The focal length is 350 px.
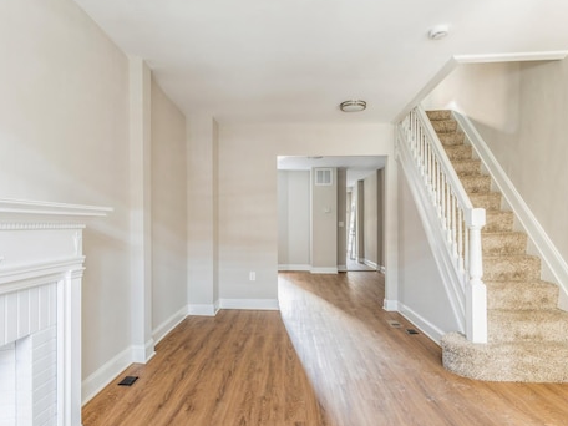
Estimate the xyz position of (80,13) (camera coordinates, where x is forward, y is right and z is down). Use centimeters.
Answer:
(206, -123, -119)

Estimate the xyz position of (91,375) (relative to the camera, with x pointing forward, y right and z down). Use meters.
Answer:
(2.09, -1.23, 1.04)

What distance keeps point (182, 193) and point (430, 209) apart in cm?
269

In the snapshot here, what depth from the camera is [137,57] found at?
268 cm

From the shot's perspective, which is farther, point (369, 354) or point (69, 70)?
point (369, 354)

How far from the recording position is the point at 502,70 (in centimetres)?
379

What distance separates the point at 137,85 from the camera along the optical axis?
270cm

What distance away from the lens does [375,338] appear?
3.35m

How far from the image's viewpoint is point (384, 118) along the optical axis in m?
4.40

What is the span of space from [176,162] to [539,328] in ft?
11.8

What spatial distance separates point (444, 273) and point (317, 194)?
5.01m

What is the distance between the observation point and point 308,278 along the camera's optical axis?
7.04 metres

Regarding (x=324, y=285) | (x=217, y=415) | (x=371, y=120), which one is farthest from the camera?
(x=324, y=285)

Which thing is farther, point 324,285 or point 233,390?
point 324,285

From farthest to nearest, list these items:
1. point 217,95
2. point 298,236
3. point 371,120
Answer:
1. point 298,236
2. point 371,120
3. point 217,95

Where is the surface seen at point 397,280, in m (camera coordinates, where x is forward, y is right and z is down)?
(4.44, 1.43, 0.87)

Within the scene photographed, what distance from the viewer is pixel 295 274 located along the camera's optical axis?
7501mm

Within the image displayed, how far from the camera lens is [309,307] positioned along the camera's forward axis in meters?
4.64

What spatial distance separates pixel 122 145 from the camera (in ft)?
8.45

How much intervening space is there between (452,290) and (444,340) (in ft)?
1.63

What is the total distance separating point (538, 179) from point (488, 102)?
1180mm

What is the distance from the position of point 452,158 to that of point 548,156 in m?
1.20

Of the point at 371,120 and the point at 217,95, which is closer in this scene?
the point at 217,95
